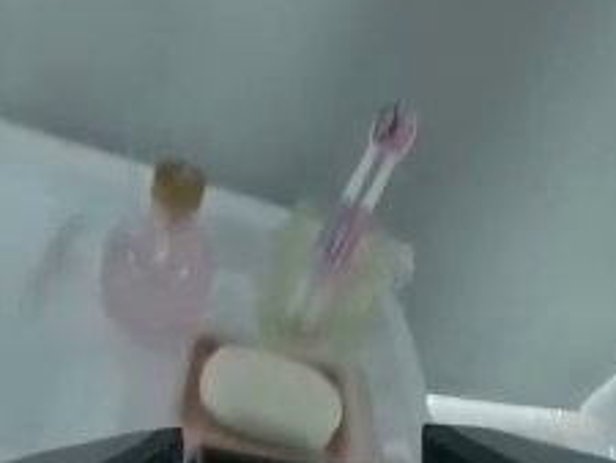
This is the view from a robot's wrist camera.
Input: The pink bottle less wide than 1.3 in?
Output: no
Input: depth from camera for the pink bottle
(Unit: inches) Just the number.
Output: 9.9
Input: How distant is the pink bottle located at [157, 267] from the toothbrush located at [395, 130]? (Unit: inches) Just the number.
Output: 7.3
